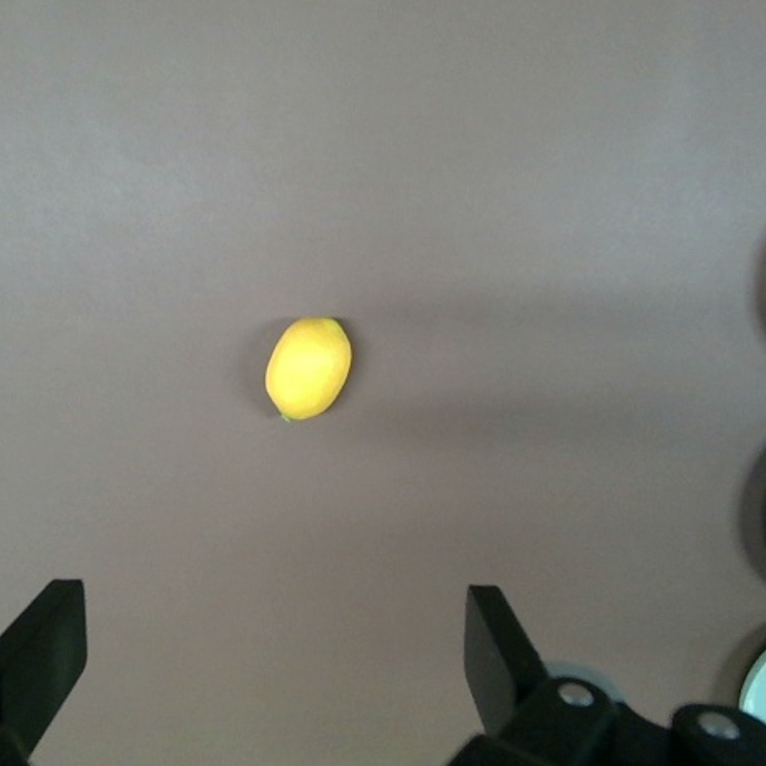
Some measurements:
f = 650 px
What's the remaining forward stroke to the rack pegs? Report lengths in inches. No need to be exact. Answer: This photo doesn't show any rack pegs.
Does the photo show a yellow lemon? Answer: yes
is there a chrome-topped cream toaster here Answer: no
